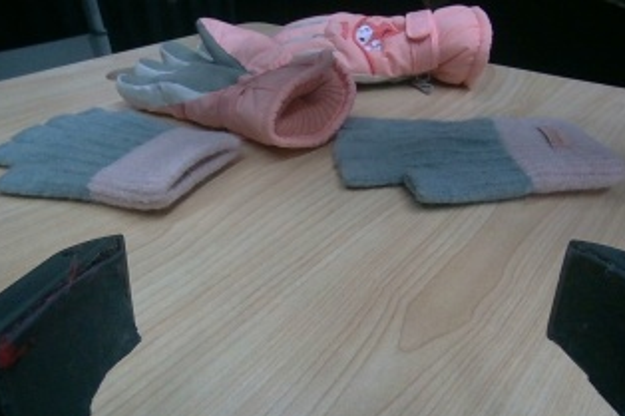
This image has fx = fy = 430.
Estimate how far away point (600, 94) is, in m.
0.37
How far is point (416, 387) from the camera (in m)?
0.15
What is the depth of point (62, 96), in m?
0.39
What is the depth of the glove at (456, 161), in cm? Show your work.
True size ≈ 16.0 cm
Opposite edges: (335, 161), (622, 161)
Size in the image = 622 - 335 = 287 px
Depth = focal length * true size / size in the image = 430 * 16.0 / 287 = 24.0 cm
